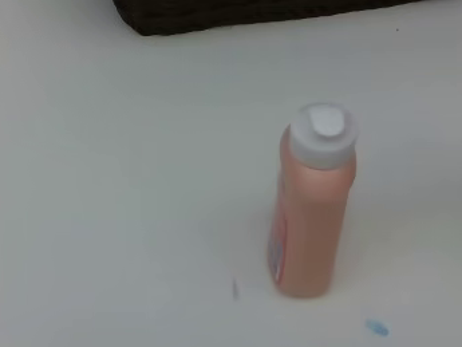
the pink bottle real width = 3.1 cm.
